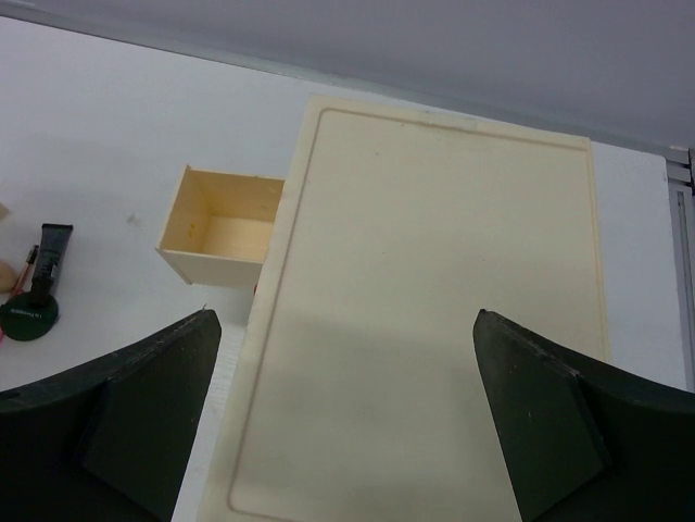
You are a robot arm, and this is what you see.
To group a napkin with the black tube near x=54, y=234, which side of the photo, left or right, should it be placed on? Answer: left
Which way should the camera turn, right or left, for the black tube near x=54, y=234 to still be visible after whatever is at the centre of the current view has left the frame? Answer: left
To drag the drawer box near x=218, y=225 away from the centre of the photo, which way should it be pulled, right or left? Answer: left
